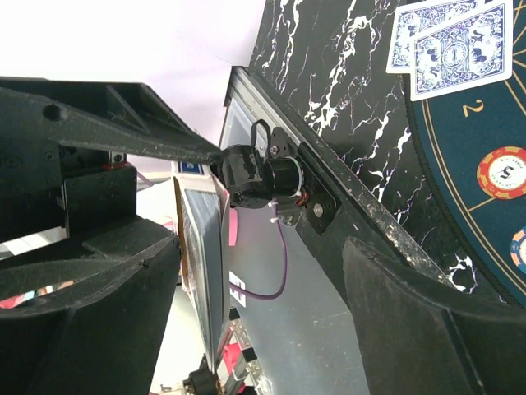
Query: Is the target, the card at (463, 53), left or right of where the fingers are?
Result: right
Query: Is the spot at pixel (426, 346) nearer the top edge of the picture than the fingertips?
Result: no
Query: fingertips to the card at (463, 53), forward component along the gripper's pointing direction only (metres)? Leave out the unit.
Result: 0.196
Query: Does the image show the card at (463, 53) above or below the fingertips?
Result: above
